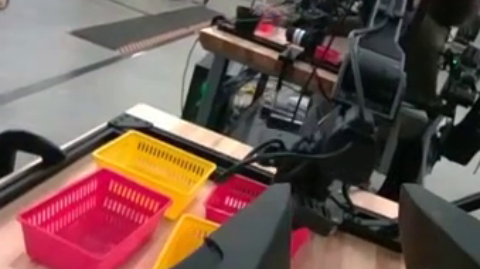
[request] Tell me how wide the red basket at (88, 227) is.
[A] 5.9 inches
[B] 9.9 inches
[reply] A
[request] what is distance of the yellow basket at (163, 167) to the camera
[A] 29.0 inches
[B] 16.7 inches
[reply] A
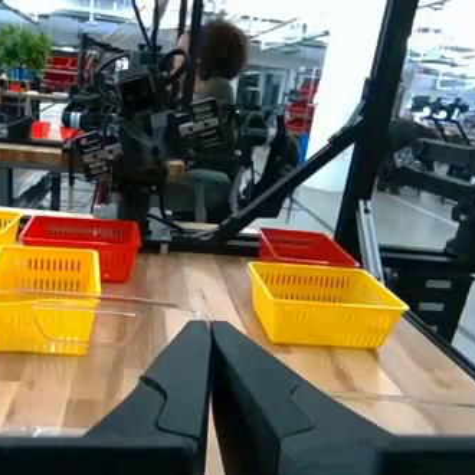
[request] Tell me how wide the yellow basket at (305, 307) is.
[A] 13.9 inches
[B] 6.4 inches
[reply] B
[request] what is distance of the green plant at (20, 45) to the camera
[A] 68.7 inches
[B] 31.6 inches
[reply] A
